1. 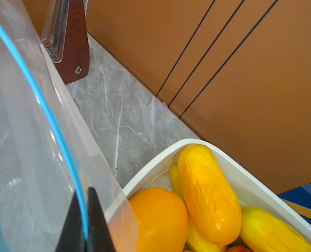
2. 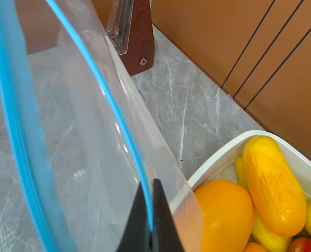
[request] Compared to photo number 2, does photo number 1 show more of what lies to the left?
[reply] no
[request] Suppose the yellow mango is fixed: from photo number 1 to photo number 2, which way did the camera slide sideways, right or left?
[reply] left
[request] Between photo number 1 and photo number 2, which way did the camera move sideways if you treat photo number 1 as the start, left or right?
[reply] left
